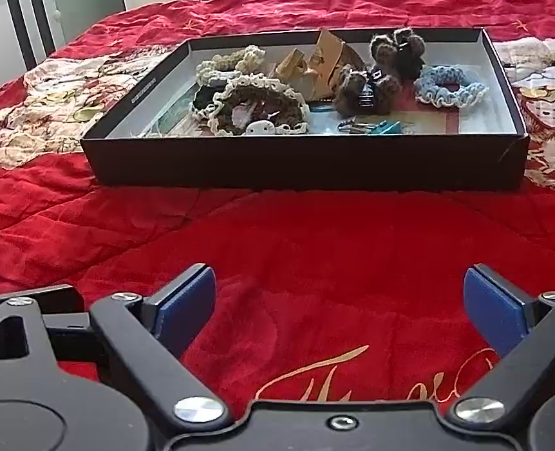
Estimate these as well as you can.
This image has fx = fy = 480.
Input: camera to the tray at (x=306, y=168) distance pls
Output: around 0.308 m
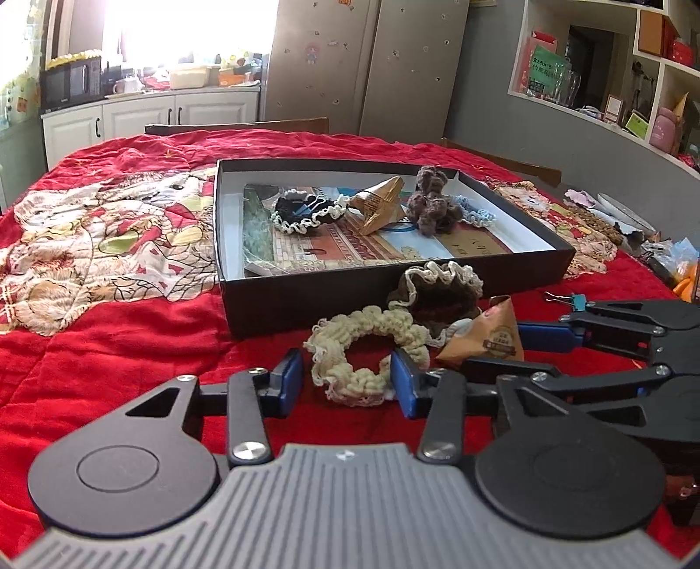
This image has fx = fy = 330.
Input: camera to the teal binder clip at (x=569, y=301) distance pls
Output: around 0.258 m
